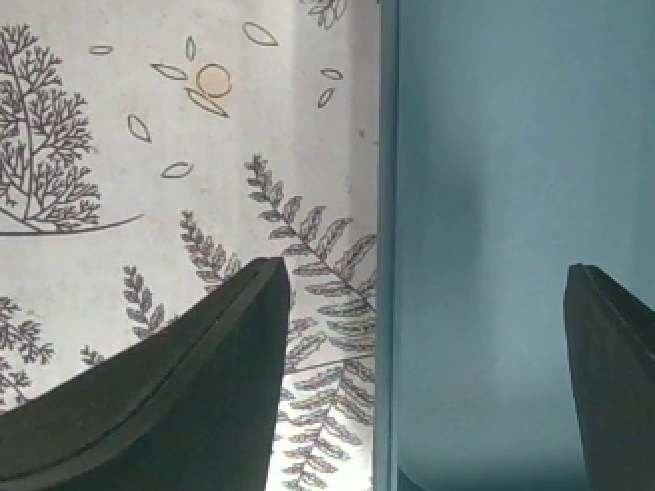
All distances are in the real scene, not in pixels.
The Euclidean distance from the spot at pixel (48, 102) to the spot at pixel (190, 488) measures 4.7 in.
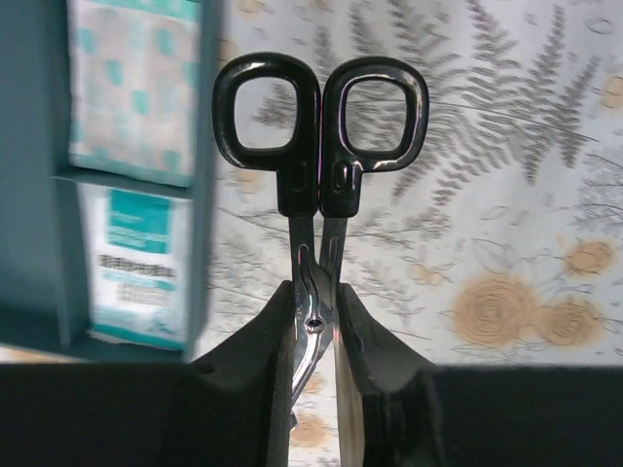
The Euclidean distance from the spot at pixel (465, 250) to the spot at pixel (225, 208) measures 5.1 in.
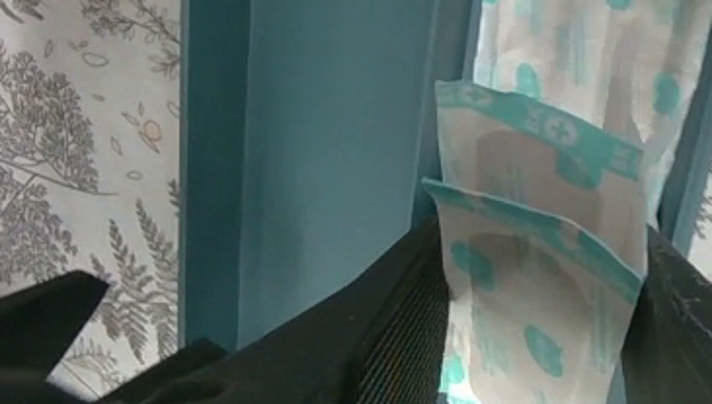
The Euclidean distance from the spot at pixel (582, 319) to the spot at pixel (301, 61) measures 6.1 in.
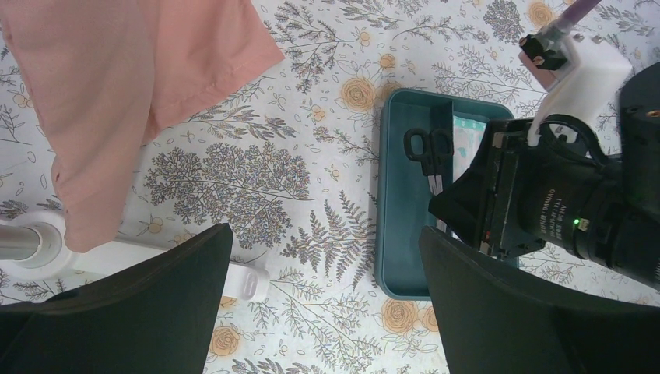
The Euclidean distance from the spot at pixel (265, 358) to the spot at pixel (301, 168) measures 7.3 in.
